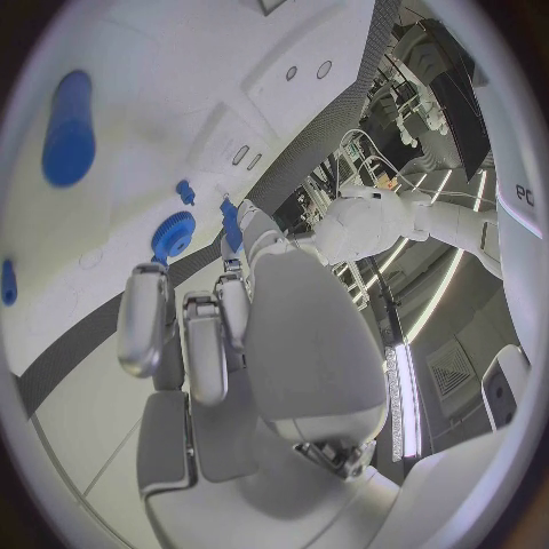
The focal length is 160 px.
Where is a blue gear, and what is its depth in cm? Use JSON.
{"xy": [173, 237], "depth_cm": 16.1}
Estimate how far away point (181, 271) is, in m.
0.34
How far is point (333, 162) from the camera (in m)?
0.63
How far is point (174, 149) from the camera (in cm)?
9.0
